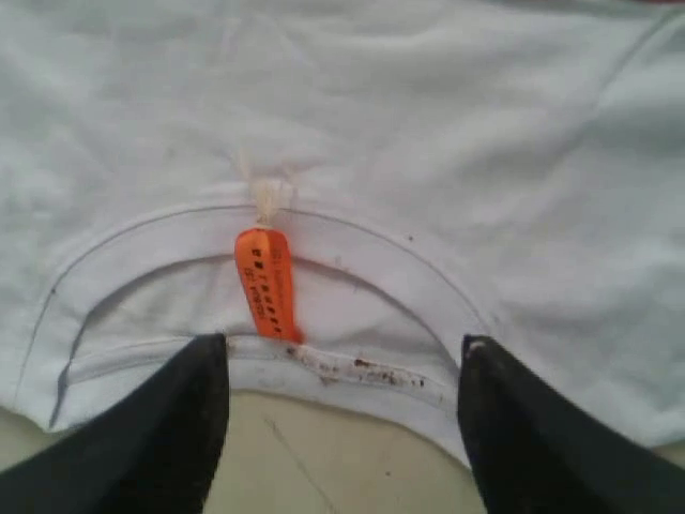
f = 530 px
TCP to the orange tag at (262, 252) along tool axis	2.9 inches
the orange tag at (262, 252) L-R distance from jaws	left by 1.2 inches
